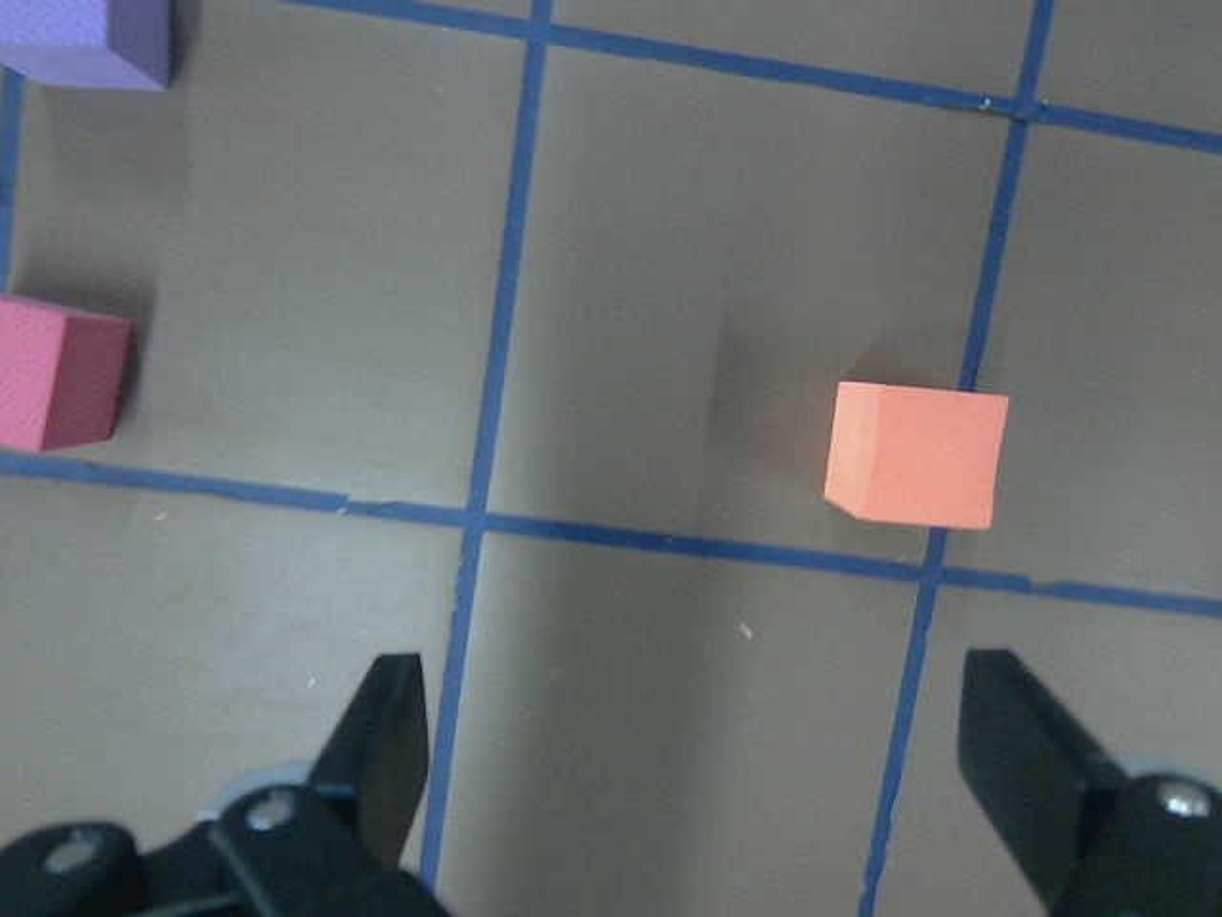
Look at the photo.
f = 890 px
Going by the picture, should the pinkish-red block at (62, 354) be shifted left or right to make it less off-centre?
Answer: right
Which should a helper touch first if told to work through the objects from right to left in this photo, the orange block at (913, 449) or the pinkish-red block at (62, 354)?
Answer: the orange block
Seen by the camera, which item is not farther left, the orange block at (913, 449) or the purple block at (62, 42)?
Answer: the orange block
